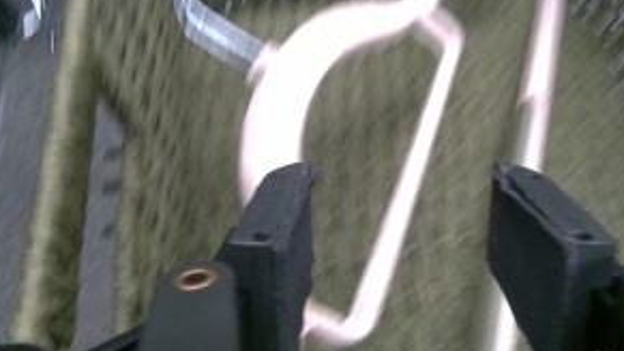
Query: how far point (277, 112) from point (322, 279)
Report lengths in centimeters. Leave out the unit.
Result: 9.0
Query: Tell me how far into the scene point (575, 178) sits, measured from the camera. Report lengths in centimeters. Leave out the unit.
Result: 22.8
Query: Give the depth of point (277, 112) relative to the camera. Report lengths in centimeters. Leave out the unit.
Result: 16.2
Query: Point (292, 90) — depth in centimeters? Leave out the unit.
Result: 16.6
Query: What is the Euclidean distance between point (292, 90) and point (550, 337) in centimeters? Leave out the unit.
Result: 11.9
